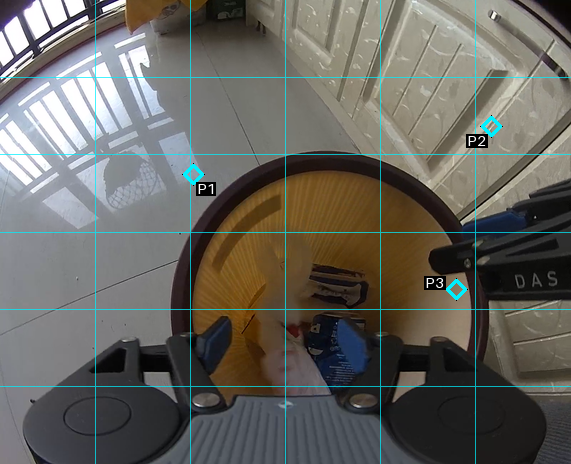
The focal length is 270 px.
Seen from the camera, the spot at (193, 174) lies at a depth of 49.8 centimetres.
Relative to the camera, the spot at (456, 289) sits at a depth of 20.5 centimetres.
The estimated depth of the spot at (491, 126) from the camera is 20.7 centimetres.
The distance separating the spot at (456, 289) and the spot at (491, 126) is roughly 19.9 centimetres.
